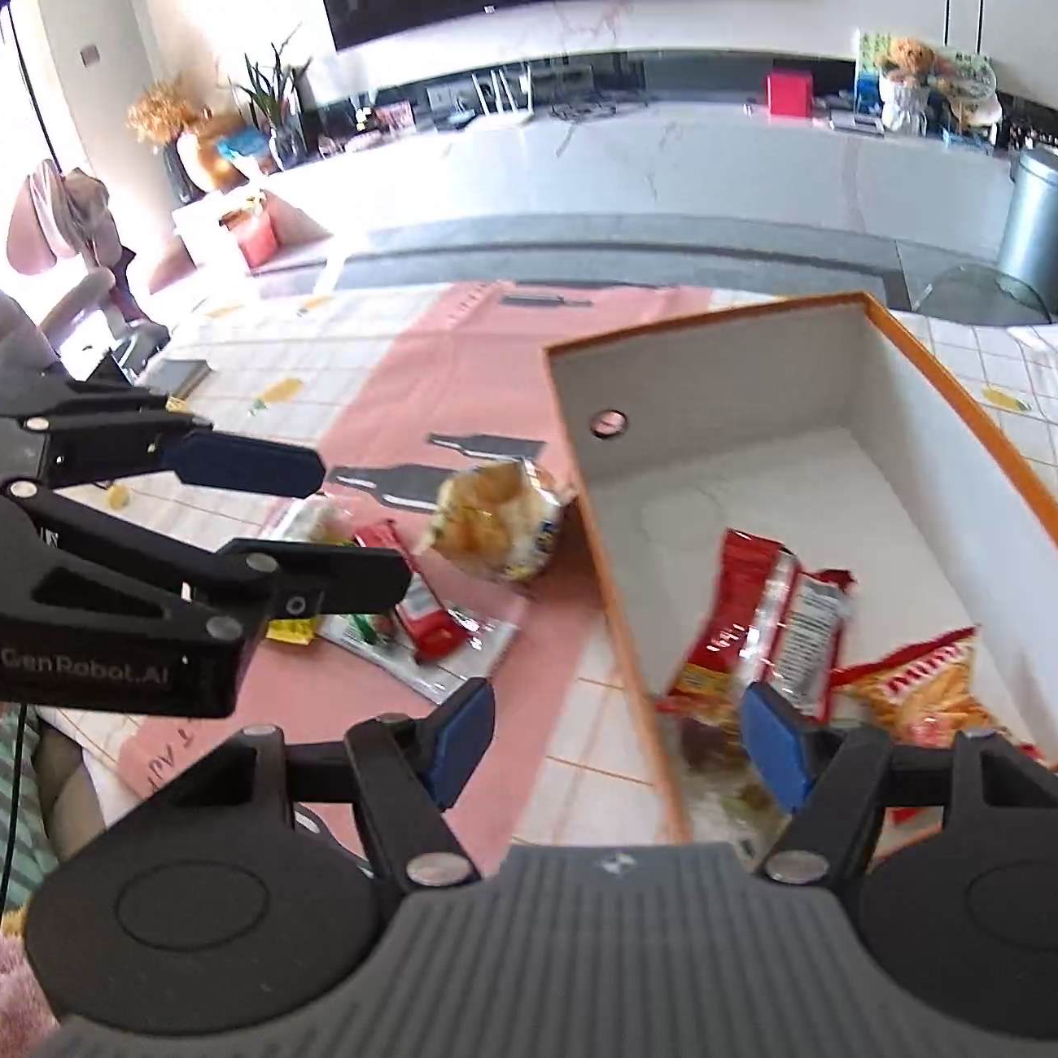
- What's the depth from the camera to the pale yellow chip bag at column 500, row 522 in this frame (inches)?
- The camera is 13.8 inches from the pale yellow chip bag at column 500, row 522.
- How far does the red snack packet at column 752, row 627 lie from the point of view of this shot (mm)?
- It's roughly 330 millimeters from the lens.
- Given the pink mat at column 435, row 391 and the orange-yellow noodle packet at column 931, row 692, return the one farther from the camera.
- The pink mat is more distant.
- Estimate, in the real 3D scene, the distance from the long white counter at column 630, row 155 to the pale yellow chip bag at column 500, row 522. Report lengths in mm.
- Roughly 1591 millimeters in a straight line.
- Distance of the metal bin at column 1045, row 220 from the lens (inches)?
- About 42.3 inches.
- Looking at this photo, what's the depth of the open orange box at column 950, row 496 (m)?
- Roughly 0.331 meters.
